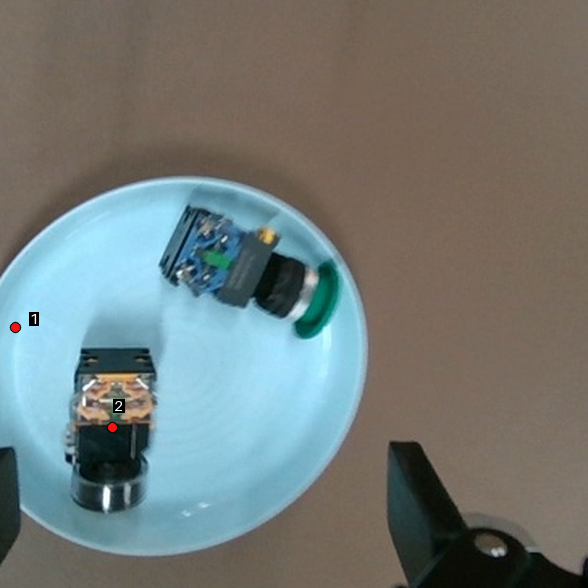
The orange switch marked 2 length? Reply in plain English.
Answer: Maybe 7 cm.
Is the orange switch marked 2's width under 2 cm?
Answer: No
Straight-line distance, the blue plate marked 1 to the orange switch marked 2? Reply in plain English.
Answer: Straight line: 6 cm.
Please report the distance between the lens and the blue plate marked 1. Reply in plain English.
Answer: Somewhere near 28 cm.
